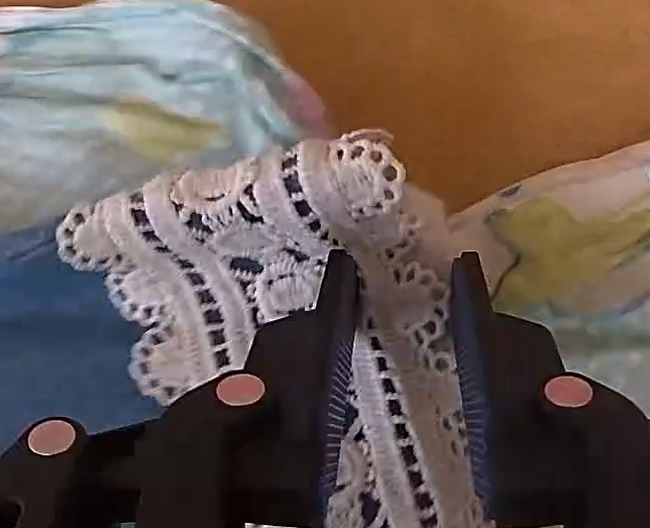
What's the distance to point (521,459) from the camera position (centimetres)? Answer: ~7.3cm
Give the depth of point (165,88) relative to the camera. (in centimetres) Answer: ~14.7cm
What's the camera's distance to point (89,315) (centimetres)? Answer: ~12.3cm
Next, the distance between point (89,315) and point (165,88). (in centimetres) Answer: ~6.0cm
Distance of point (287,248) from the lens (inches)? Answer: ~4.7in
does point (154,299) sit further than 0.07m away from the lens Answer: Yes
